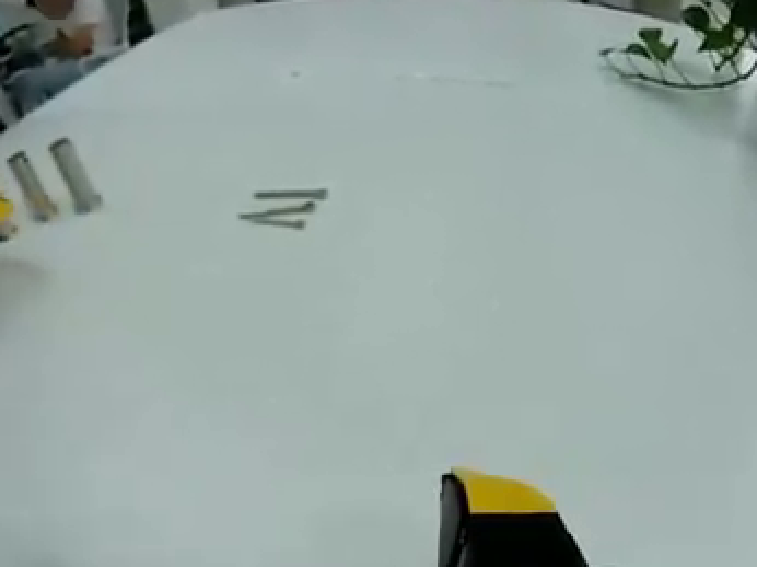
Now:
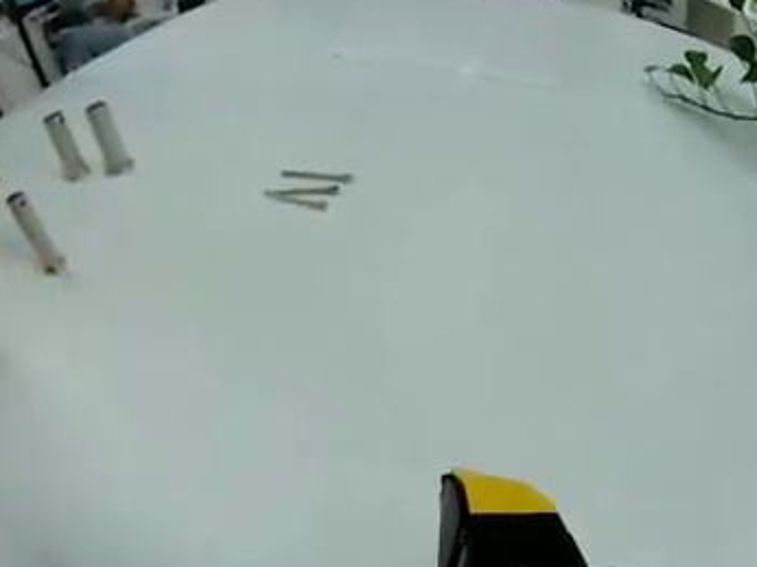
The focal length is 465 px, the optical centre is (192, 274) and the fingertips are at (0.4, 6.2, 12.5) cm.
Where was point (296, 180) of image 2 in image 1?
[270, 201]
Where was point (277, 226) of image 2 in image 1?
[254, 249]
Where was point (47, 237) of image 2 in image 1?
[19, 279]
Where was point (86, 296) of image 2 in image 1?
[64, 332]
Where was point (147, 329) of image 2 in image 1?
[133, 362]
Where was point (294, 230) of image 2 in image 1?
[271, 251]
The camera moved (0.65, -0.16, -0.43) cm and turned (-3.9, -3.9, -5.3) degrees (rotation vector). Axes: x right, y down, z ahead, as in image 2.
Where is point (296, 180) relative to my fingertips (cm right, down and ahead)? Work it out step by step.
Match in image 1: (270, 201)
Lens distortion: too large to triangulate
Depth ≈ 32.0 cm
Right of the camera ≈ 7.4 cm
Down from the camera ≈ -6.7 cm
Offset = (right, down, depth) - fingertips = (7.4, -6.7, 32.0) - (0.4, 6.2, 12.5) = (7.0, -12.9, 19.5) cm
If I closed now, would that point be between the fingertips? no
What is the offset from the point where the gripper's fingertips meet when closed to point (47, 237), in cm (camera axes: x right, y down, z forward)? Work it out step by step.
Match in image 1: (19, 279)
Lens distortion: too large to triangulate
Depth ≈ 30.3 cm
Right of the camera ≈ -9.8 cm
Down from the camera ≈ -2.5 cm
Offset = (right, down, depth) - fingertips = (-9.8, -2.5, 30.3) - (0.4, 6.2, 12.5) = (-10.2, -8.7, 17.8) cm
If I closed now, would that point be between the fingertips? no
